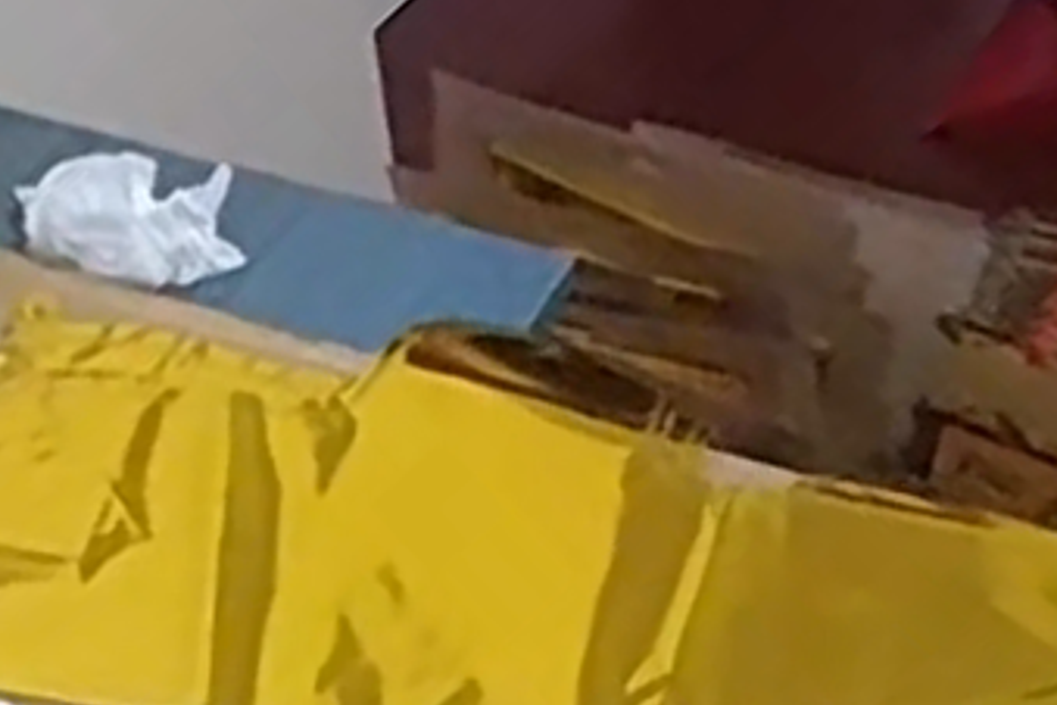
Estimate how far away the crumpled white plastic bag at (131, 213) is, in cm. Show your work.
Edge pixels: (24, 250), (243, 251)
Physical span ≈ 7.5 cm
Span in pixels = √((243 - 24)² + (251 - 250)²) = 219 px
Focal length ≈ 1930 px
Distance = focal length × physical span / span in pixels = 1930 × 7.5 / 219 = 66.1 cm
